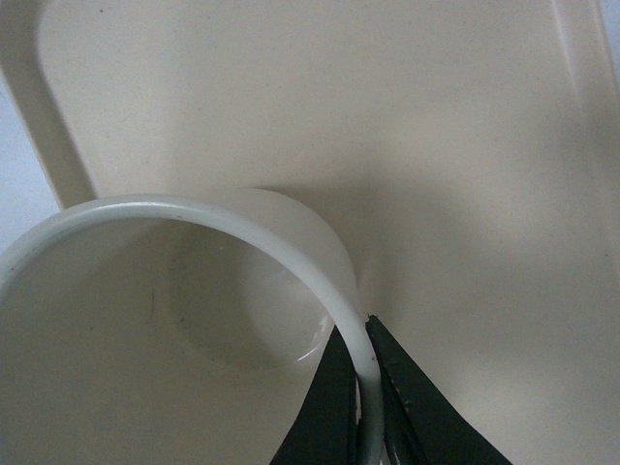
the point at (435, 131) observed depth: 15.7 centimeters
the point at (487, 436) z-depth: 17.7 centimeters
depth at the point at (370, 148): 15.9 centimeters
